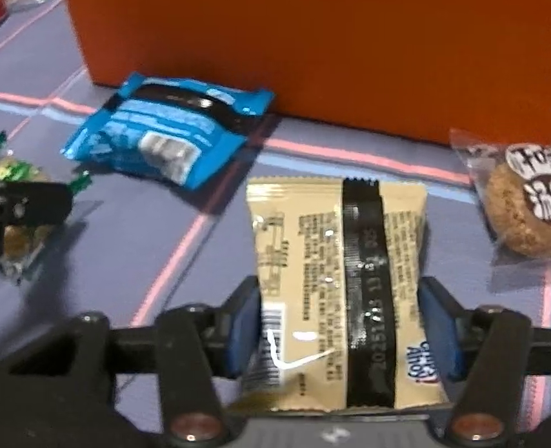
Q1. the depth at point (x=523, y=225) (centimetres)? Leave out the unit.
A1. 16.6

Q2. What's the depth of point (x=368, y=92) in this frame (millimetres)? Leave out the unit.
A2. 219

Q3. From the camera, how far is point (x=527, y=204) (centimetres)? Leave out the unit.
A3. 16.5

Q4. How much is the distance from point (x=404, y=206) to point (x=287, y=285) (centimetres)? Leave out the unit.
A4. 4.5

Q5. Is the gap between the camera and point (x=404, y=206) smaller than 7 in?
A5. yes

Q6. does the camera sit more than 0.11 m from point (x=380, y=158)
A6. yes

